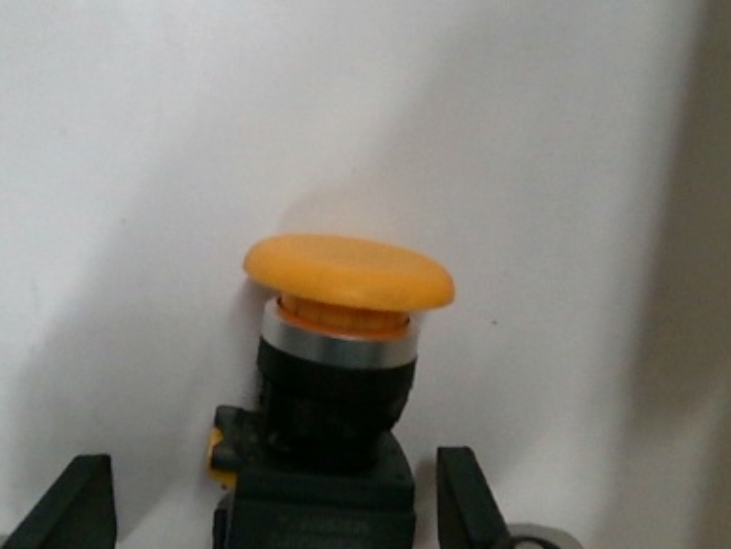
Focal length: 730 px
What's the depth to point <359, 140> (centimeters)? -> 15.1 centimeters
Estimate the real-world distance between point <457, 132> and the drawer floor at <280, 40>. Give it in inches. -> 1.6 inches
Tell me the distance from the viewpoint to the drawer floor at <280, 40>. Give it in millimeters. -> 144 millimeters
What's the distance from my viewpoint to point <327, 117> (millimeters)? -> 148 millimeters
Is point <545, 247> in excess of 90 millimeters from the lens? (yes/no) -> yes
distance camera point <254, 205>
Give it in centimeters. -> 14.9 centimeters
